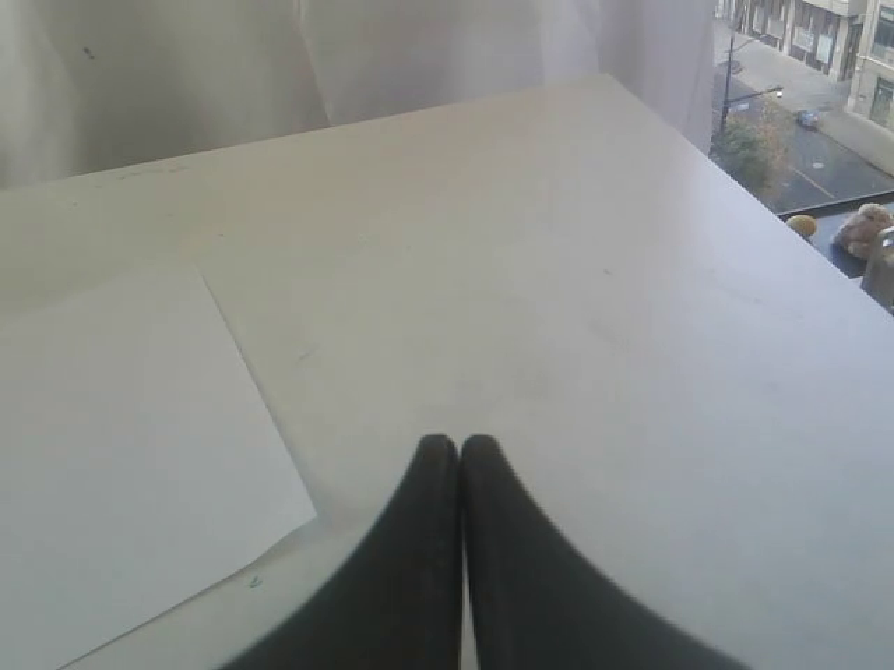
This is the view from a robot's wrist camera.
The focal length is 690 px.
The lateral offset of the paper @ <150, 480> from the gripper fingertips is 14.2 centimeters left.
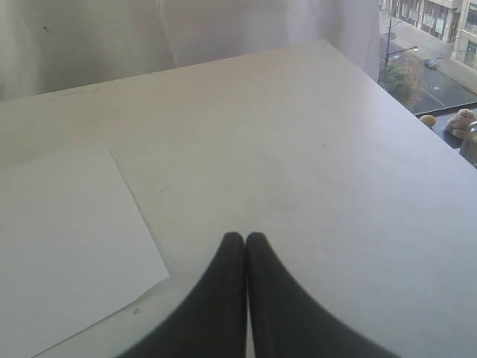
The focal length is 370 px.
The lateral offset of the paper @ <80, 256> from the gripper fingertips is 14.2 centimeters left.
